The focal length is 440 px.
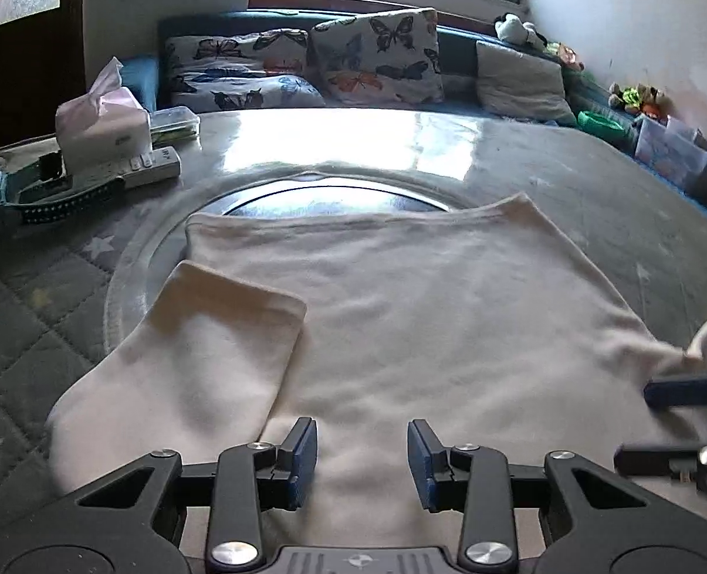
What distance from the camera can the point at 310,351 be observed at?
8.50 inches

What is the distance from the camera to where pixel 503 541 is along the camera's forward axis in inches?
2.28

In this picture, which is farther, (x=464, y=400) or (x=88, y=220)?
(x=88, y=220)

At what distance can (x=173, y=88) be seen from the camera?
1.537 m

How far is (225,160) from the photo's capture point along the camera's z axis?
15.33 inches

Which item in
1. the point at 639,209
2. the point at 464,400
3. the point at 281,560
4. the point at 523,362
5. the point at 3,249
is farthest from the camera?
the point at 639,209

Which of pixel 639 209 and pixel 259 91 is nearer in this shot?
pixel 639 209

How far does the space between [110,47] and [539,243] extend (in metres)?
2.177

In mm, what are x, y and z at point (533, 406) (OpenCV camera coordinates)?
(91, 59, 199)

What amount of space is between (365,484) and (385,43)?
2.077 meters

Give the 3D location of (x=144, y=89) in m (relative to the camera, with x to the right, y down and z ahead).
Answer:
(-0.679, -0.655, 1.184)

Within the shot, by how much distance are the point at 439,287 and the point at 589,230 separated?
21.1 cm

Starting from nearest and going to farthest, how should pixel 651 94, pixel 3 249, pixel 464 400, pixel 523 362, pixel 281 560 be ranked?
pixel 281 560 → pixel 464 400 → pixel 523 362 → pixel 3 249 → pixel 651 94

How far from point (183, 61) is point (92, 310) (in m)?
1.805

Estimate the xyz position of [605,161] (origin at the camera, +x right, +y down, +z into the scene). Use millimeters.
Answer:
(402, -210, 591)

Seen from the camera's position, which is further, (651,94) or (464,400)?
(651,94)

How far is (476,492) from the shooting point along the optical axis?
7.6cm

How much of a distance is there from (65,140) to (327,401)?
0.333 meters

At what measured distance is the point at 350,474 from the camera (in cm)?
16.0

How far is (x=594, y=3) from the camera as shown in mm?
2090

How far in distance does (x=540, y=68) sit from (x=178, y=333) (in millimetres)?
2573

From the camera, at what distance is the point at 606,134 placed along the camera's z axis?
6.293ft

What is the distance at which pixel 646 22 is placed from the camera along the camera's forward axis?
1.756m
